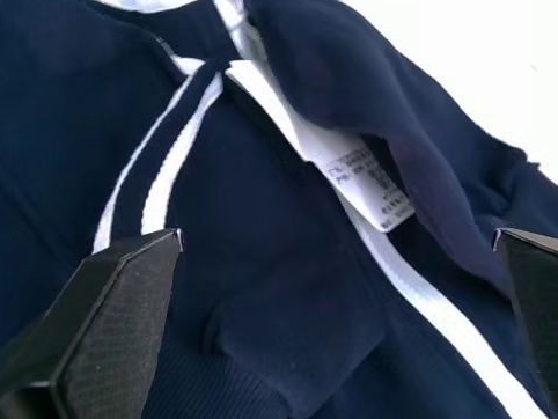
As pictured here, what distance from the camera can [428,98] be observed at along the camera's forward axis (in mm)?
267

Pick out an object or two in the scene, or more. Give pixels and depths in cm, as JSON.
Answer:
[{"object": "white paper tag", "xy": [368, 186], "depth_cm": 21.8}]

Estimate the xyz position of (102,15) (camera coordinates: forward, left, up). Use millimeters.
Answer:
(224, 86, 94)

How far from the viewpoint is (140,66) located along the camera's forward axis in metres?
0.228

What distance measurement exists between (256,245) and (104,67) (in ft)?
0.374

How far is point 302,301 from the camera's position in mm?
172

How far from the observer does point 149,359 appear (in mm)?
86

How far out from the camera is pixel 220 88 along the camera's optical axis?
22.9 cm

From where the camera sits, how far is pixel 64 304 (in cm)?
6.8

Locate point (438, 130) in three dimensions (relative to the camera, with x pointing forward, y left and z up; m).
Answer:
(0.256, -0.091, 0.045)

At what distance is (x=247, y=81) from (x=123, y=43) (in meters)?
0.064

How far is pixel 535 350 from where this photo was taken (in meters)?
0.085

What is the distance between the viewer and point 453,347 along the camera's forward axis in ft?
0.621

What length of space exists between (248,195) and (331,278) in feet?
0.168

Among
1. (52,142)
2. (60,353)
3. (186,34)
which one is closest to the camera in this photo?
(60,353)

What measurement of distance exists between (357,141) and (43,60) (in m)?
0.148

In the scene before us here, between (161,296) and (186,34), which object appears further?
(186,34)
